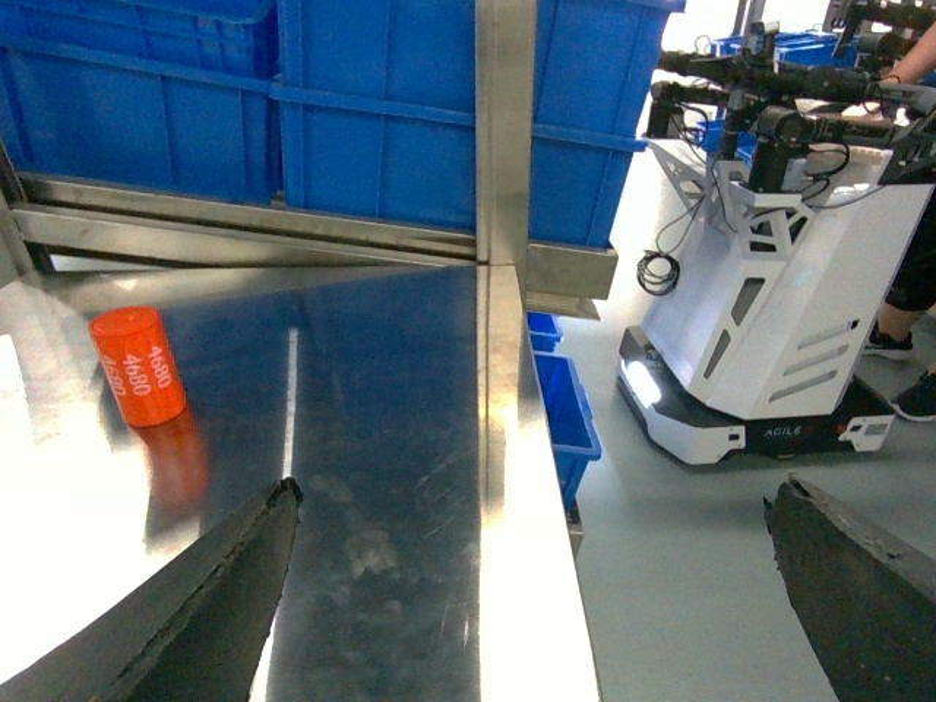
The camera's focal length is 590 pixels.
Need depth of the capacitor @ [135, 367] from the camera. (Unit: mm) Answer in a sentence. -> The capacitor @ [135, 367] has a depth from the camera of 427 mm.
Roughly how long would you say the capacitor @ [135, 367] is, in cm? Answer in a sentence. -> Tip to tip, the capacitor @ [135, 367] measures about 9.2 cm.
